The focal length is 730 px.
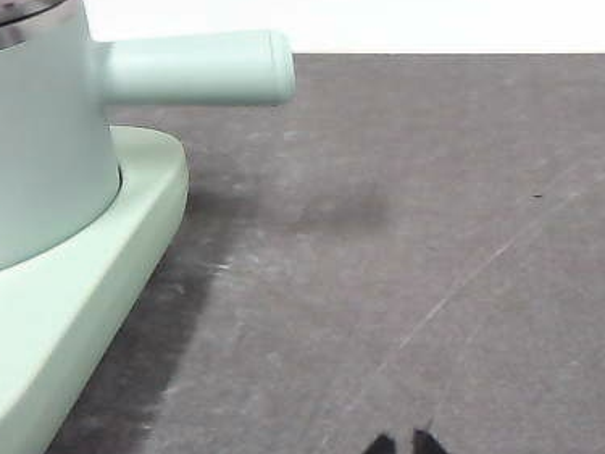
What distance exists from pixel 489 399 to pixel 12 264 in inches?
7.70

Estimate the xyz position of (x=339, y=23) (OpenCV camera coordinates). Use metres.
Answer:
(0.036, -0.191, 0.706)

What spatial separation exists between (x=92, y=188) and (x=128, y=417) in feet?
0.32

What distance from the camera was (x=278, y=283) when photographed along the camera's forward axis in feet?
1.23

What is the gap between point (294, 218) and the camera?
0.44 metres

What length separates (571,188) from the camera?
1.461 feet

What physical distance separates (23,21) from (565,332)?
0.829 ft

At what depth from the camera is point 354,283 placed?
14.59 inches

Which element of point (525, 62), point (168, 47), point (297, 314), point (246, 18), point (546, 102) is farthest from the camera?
point (246, 18)

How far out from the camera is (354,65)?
0.68 metres

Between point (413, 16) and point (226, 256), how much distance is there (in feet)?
1.26

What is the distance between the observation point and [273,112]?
0.59 metres

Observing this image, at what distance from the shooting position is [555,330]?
1.061 ft

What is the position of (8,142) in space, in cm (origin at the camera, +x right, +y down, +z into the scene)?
(-10.5, -3.0, 28.6)

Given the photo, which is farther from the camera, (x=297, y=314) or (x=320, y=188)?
(x=320, y=188)

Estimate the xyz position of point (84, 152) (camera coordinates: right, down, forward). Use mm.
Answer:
(-89, -30, 320)

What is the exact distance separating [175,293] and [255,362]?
0.07 metres

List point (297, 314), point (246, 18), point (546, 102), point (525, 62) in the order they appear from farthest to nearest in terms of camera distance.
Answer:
point (246, 18) > point (525, 62) > point (546, 102) > point (297, 314)

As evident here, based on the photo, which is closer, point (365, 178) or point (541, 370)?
point (541, 370)

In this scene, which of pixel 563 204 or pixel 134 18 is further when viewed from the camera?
pixel 134 18

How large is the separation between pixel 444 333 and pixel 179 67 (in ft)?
0.54

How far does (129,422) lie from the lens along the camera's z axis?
0.976 feet

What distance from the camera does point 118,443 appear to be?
28.8 centimetres
